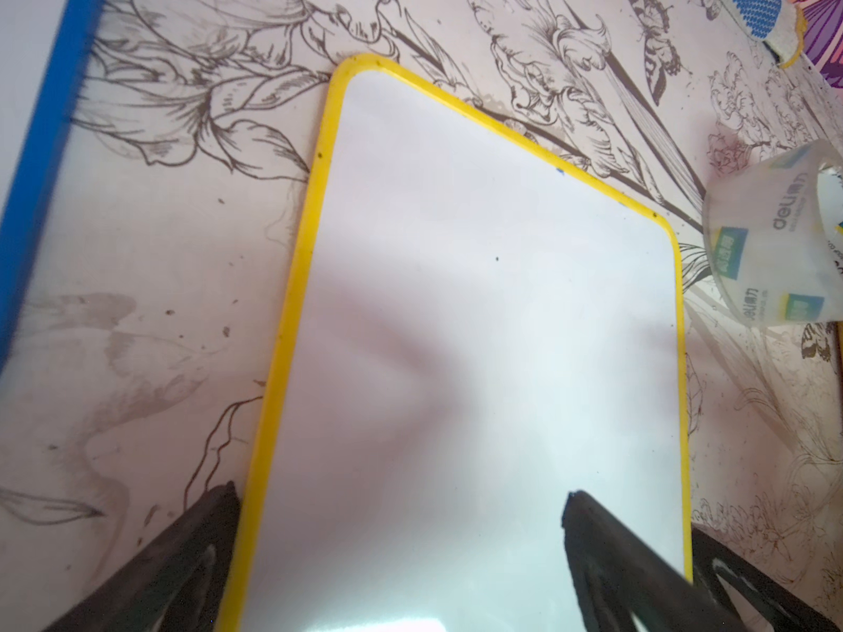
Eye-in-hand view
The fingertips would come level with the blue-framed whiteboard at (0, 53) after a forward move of 4 cm.
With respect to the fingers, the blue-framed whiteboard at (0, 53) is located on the left.
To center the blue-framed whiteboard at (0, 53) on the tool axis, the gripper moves 10 cm left and 10 cm up.
